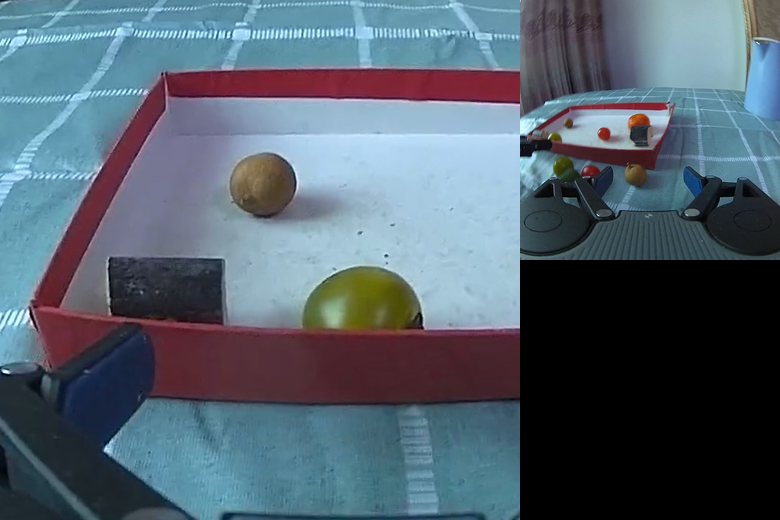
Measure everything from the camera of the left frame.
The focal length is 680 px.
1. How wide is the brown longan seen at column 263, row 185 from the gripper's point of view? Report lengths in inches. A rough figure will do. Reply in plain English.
The width across the brown longan seen at column 263, row 185 works out to 1 inch.
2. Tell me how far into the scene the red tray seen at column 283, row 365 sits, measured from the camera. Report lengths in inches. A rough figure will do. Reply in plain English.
The red tray seen at column 283, row 365 is at a depth of 7 inches.
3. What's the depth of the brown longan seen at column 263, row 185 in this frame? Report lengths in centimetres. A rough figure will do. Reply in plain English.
From the lens, the brown longan seen at column 263, row 185 is about 26 centimetres away.
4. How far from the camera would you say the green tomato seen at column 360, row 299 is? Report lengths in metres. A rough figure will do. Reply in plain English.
The green tomato seen at column 360, row 299 sits 0.19 metres from the camera.
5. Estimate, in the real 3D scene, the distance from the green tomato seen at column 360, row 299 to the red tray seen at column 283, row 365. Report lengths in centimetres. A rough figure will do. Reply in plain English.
Measured in 3D, the distance from the green tomato seen at column 360, row 299 to the red tray seen at column 283, row 365 is 3 centimetres.
